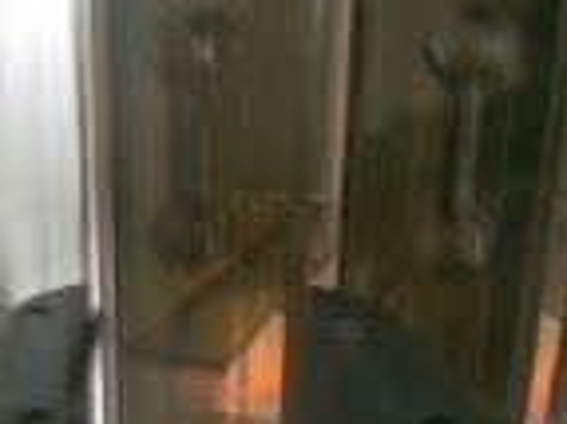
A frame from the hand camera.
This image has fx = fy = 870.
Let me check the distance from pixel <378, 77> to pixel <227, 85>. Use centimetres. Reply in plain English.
The real-world distance between pixel <378, 77> and pixel <227, 85> is approximately 1.8 centimetres.
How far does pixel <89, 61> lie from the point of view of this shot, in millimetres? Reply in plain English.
The z-distance from the camera to pixel <89, 61> is 110 millimetres.
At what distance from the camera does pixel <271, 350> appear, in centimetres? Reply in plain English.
In this image, the depth of pixel <271, 350> is roughly 12.4 centimetres.
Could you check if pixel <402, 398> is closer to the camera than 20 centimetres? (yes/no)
yes
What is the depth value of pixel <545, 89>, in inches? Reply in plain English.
Along the camera's viewing axis, pixel <545, 89> is 4.0 inches out.
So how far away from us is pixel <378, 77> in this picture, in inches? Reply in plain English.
The range from the camera to pixel <378, 77> is 4.2 inches.
